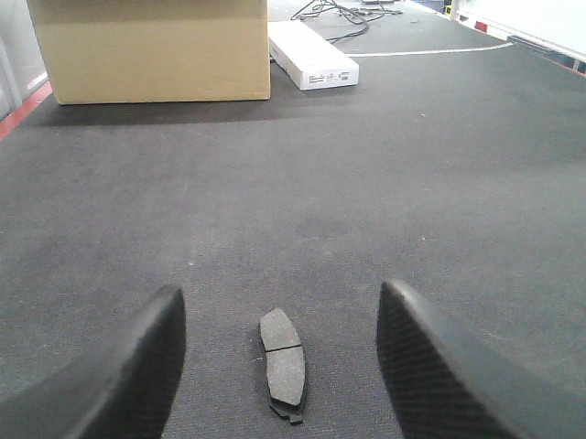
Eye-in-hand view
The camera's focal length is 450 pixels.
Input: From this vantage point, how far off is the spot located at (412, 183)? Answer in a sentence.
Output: I'd say 26.4 in.
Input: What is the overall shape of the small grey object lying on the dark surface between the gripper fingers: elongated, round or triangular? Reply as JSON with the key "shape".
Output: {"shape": "elongated"}
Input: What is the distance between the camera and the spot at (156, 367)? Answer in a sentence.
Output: It's 3.7 in away.
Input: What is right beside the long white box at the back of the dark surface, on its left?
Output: A brown cardboard-coloured box is next to it on the left.
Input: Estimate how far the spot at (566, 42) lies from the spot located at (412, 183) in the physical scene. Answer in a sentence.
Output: I'd say 34.3 in.
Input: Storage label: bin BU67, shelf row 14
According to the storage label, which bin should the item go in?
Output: The item should go in bin BU67.
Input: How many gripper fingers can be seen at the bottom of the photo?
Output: Two fingers
